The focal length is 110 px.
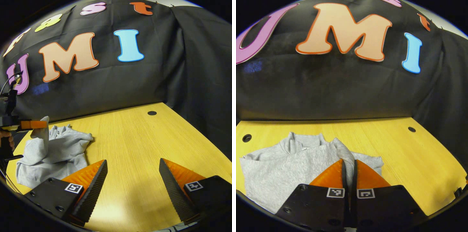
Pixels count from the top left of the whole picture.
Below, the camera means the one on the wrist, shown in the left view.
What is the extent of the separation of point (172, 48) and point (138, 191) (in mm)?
964

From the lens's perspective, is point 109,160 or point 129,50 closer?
point 109,160

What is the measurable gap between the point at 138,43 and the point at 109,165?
77.3cm

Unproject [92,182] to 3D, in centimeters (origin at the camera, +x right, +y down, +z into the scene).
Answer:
(-2.8, 7.7, 8.5)

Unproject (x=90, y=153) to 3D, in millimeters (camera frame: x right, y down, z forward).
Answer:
(-104, 166, 375)

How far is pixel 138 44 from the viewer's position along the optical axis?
518 millimetres

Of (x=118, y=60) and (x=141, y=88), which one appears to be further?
(x=141, y=88)

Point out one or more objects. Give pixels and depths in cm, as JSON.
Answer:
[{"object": "grey garment", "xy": [55, 151], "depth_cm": 35.9}, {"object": "table", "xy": [151, 141], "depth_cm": 37.2}]

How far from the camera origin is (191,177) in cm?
6.7

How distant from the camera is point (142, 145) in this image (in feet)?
1.21

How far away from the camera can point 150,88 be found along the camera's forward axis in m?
0.65

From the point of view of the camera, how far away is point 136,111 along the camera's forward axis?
2.077 ft

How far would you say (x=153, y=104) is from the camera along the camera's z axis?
68.1 cm

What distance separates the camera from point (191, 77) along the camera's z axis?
0.59m

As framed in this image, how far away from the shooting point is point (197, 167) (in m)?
0.20

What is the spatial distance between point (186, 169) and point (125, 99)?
2.030ft

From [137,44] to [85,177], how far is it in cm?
75.7

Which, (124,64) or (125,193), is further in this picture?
(124,64)
